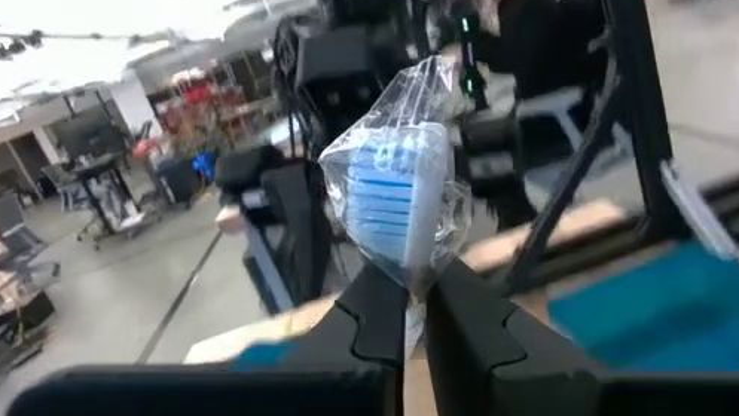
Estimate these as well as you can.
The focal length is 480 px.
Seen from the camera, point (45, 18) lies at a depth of 4.28 metres.
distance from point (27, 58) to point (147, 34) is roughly 1.13 metres
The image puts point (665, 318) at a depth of 0.55 metres.
